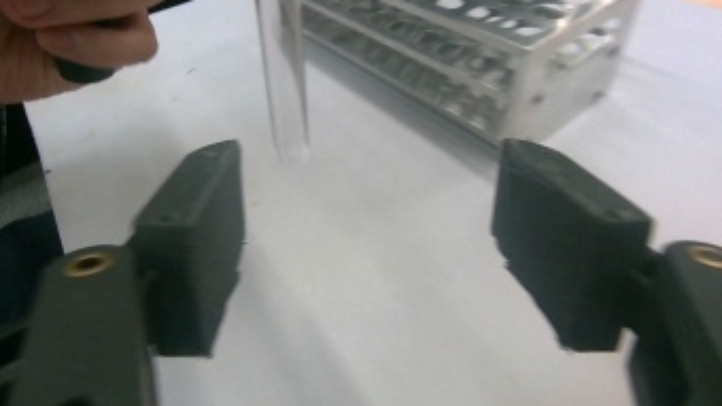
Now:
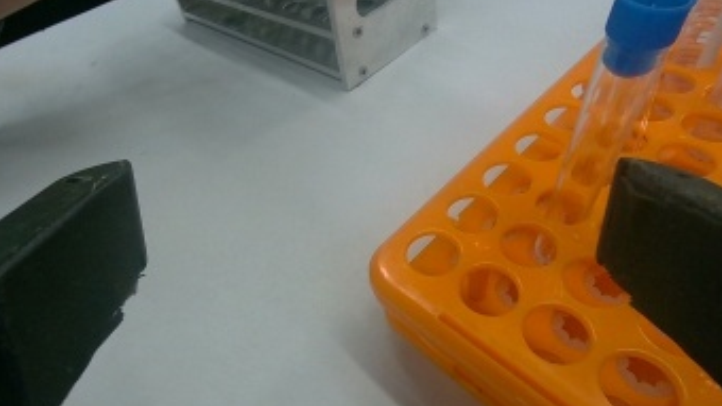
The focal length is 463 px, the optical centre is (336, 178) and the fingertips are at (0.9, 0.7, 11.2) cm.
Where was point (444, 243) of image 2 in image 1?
out of view
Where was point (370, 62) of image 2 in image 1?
[537, 132]
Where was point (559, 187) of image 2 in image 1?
out of view
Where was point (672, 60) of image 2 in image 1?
out of view
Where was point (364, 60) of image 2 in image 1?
[533, 130]
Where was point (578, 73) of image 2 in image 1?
out of view
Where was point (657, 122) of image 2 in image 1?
out of view
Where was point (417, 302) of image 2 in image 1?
out of view
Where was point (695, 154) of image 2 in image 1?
out of view
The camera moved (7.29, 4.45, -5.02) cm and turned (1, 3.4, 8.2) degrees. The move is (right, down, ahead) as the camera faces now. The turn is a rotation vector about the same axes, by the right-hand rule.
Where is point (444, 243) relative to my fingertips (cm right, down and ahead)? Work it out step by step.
In image 1: out of view, so can't triangulate
Depth ≈ 16.3 cm
Right of the camera = (x - centre x) · depth / focal length = (444 - 336) · 16.3 / 463 = 3.8 cm
Down from the camera = (y - centre y) · depth / focal length = (243 - 178) · 16.3 / 463 = 2.3 cm
Offset = (right, down, depth) - fingertips = (3.8, 2.3, 16.3) - (0.9, 0.7, 11.2) = (2.9, 1.6, 5.1) cm
Between the fingers? no
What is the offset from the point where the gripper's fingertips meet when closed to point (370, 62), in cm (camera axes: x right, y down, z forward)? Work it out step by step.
In image 1: (537, 132)
Lens distortion: small
Without the rotation = (537, 132) rotated by (-1, -3.4, -8.2) degrees = (497, 116)
Shift in x = 497 - 370 = 127 px
Pixels from centre = 497 - 336 = 161 px
Depth = (focal length · move right - pixels from centre · move ahead) / shift = (463 · 7.29 - 161 · (-5.02)) / 127 = (3375.27 - (-808.22)) / 127 = 4183.49 / 127 = 32.9 cm
Right of the camera = (x - centre x) · depth / focal length = (370 - 336) · 32.9 / 463 = 2.4 cm
Down from the camera = (y - centre y) · depth / focal length = (62 - 178) · 32.9 / 463 = -8.2 cm
Offset = (right, down, depth) - fingertips = (2.4, -8.2, 32.9) - (0.9, 0.7, 11.2) = (1.5, -8.9, 21.7) cm
Between the fingers? no
